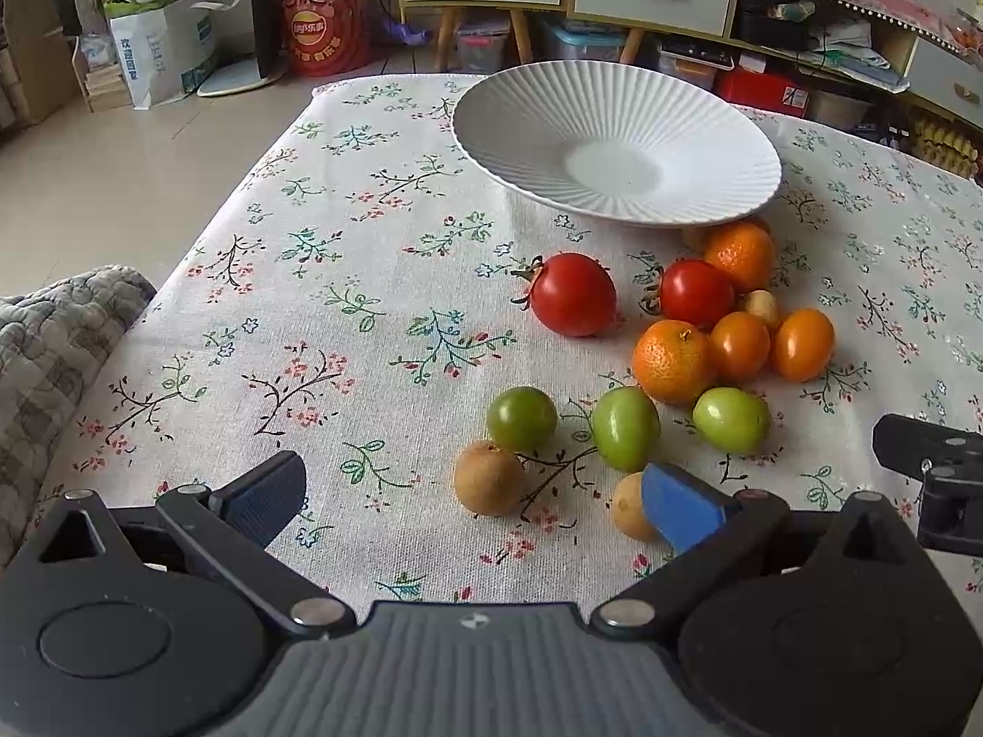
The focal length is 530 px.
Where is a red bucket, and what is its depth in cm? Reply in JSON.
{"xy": [322, 4], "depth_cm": 106.9}
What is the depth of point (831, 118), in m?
1.061
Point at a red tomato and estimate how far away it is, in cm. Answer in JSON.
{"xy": [698, 293], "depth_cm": 22.5}
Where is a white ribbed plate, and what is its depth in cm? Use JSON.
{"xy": [593, 138], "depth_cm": 34.3}
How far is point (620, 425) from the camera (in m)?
0.189
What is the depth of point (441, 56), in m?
1.163
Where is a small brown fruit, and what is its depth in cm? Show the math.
Pixel: (487, 474)
Opposite edges: (454, 472), (525, 484)
Size in pixels = √((525 − 454)² + (484 − 472)²) = 72 px
Physical size ≈ 2.6 cm
Depth = focal length × physical size ÷ size in pixels = 530 × 2.6 ÷ 72 = 19.1 cm
